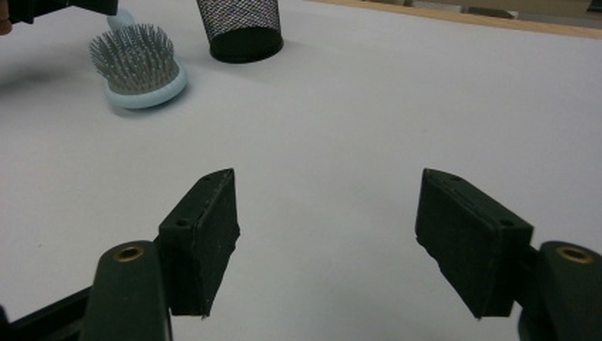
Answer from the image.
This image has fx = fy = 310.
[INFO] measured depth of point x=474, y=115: 0.233 m.
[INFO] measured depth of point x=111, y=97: 0.263 m.
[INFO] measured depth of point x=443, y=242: 0.087 m.
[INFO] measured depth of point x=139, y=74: 0.260 m.
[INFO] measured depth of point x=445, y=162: 0.201 m.
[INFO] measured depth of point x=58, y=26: 0.446 m.
